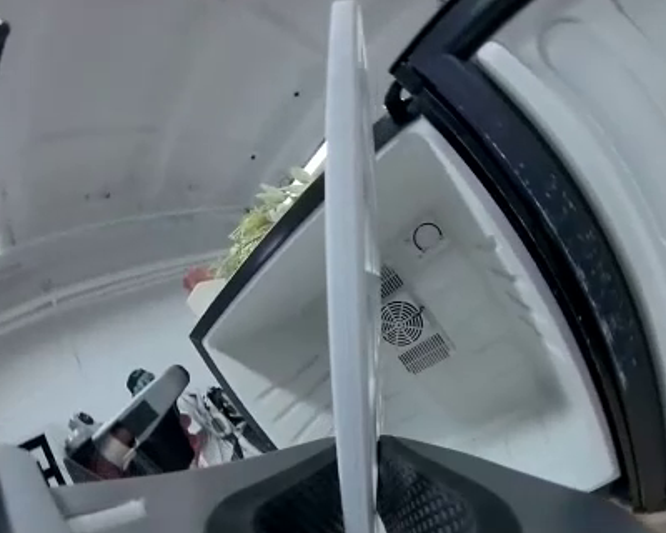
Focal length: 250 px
Point to a shelf.

(348,300)

